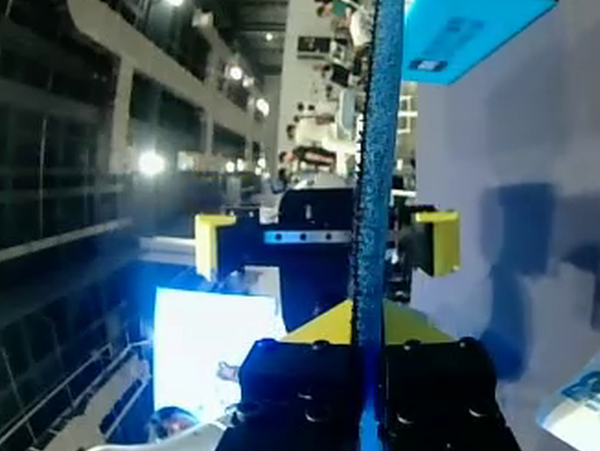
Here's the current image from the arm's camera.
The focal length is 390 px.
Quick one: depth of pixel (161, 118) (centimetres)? 700.5 centimetres
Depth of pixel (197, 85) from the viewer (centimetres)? 743.0 centimetres
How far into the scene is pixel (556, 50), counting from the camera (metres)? 0.292 metres
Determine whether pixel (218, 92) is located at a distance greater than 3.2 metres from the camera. yes
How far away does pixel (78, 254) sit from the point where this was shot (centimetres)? 550.5 centimetres
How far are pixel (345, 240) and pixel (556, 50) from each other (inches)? 11.6 inches
